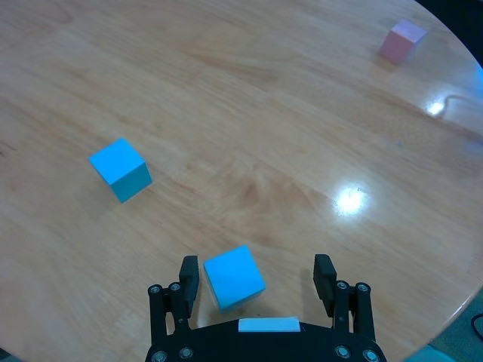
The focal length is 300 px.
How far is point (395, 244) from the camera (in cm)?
23.1
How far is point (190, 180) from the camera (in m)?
0.246
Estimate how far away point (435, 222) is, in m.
0.243
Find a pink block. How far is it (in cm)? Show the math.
Position in the image: (404, 37)
Opposite edges: (389, 33), (413, 50)
Span in pixels = sqrt((413 - 389)**2 + (50 - 33)**2) = 29 px
Real span ~ 3.2 cm
Depth = focal length * real span / span in pixels = 300 * 3.2 / 29 = 33.1 cm
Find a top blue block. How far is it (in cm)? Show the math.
Position in the image: (116, 160)
Opposite edges: (98, 172), (134, 148)
Span in pixels = sqrt((134 - 98)**2 + (172 - 148)**2) = 43 px
Real span ~ 3.1 cm
Depth = focal length * real span / span in pixels = 300 * 3.1 / 43 = 21.6 cm
